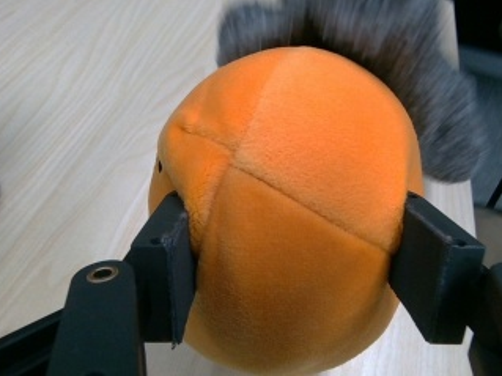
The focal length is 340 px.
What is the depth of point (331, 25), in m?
0.103
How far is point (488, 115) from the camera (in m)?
1.216
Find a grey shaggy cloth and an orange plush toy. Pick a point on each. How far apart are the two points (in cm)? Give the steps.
Grey shaggy cloth: at (376, 30), depth: about 10.0 cm
Orange plush toy: at (288, 164), depth: about 8.2 cm
Gap across the image: about 4.9 cm
Depth gap = 10.0 - 8.2 = 1.8 cm
Total distance = sqrt(gap across the image^2 + depth gap^2) = sqrt(4.9^2 + 1.8^2) = 5.2 cm
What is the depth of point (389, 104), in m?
0.095
